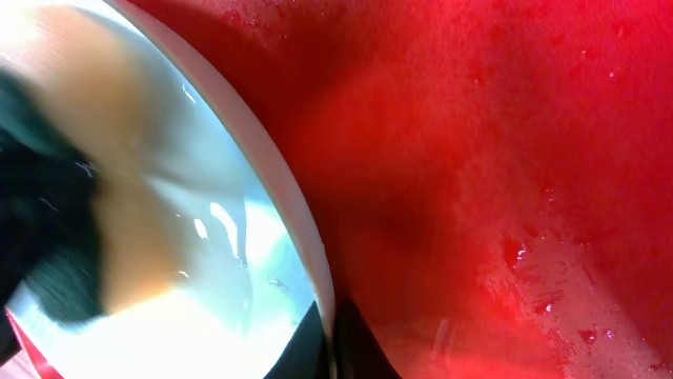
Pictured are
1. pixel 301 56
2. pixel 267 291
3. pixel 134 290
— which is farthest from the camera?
pixel 134 290

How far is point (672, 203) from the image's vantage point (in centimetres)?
5.9

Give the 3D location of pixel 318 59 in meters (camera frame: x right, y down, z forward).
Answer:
(-0.003, -0.029, 0.076)

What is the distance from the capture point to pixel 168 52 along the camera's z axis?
0.087 m

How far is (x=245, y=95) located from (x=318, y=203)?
3.3cm

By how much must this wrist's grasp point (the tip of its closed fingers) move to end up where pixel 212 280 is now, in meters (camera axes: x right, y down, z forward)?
(-0.040, -0.004, 0.018)

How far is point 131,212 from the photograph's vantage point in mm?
115

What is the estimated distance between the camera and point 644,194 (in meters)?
0.060

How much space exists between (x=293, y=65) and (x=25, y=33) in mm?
86

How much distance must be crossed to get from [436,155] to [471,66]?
0.061ft

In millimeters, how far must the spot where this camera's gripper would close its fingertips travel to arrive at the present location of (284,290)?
16

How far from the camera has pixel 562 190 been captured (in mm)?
65

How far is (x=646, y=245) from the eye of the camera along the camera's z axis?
0.206 feet

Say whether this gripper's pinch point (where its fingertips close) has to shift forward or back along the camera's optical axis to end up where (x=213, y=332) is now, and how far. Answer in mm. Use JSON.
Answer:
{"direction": "forward", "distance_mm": 25}

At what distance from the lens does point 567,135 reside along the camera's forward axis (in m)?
0.062

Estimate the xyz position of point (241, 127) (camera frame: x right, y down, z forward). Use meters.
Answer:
(-0.023, -0.015, 0.087)

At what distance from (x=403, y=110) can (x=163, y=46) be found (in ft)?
0.208

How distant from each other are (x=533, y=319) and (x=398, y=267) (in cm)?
3.2

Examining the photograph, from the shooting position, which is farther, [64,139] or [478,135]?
[64,139]

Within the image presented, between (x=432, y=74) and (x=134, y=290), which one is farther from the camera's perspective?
(x=134, y=290)

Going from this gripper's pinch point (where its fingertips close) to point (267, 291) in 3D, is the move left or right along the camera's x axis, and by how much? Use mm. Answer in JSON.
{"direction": "left", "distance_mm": 20}

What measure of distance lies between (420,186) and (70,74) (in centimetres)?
10.6

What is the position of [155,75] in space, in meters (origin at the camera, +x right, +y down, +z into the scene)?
(-0.048, -0.030, 0.091)

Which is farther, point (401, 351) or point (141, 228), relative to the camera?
point (141, 228)

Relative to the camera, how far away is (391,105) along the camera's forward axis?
7.3cm

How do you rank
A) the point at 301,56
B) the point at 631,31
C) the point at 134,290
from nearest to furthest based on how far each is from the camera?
the point at 631,31
the point at 301,56
the point at 134,290

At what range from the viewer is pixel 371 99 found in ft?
0.243
